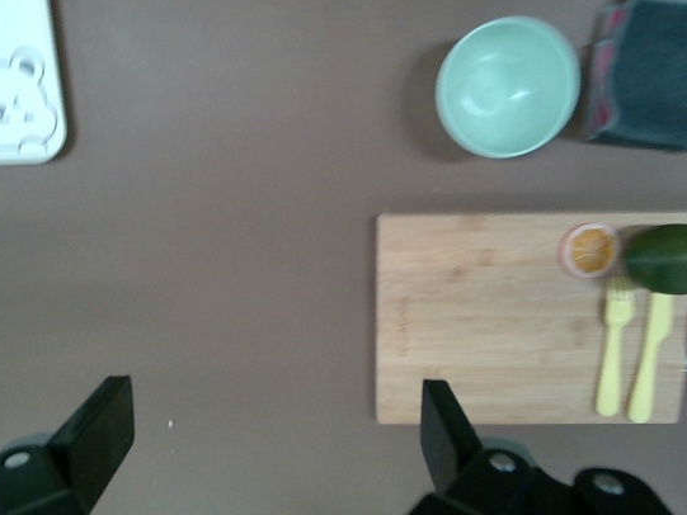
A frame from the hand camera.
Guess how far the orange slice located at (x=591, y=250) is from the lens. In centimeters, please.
49.5 cm

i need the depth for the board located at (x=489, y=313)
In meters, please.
0.517 m

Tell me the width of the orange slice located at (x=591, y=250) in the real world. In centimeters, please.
5.9 cm

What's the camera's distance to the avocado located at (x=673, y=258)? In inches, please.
17.4 in

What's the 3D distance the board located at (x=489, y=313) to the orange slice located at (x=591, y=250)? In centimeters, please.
12.0 cm

